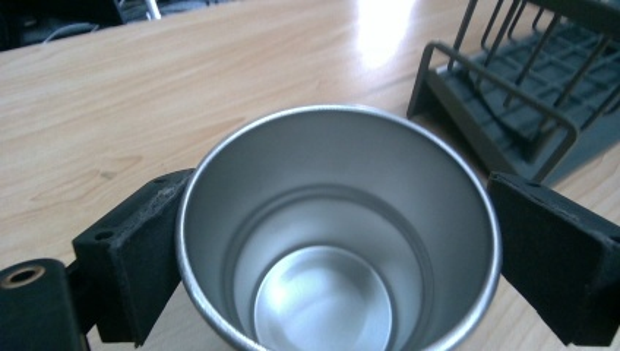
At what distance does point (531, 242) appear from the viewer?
75 millimetres

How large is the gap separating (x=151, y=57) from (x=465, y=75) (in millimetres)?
258

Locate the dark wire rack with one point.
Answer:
(513, 95)

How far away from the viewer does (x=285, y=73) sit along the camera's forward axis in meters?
0.265

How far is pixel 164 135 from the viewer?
216 millimetres

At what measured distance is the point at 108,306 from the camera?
0.063 meters

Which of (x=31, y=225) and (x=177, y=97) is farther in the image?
(x=177, y=97)

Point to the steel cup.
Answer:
(337,233)

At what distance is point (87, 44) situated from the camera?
0.298m

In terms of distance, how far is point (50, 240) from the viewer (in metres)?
0.164

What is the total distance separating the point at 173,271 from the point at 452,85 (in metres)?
0.181

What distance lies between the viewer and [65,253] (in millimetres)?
160

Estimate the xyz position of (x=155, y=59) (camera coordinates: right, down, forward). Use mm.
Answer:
(-136, -103, 281)

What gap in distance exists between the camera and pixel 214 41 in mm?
301

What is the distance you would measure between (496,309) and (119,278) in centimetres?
15.3

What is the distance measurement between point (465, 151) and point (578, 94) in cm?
6.9

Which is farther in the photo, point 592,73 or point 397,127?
point 592,73

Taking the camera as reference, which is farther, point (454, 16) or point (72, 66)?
point (454, 16)

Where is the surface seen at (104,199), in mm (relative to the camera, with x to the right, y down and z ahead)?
(-118, 14, 181)
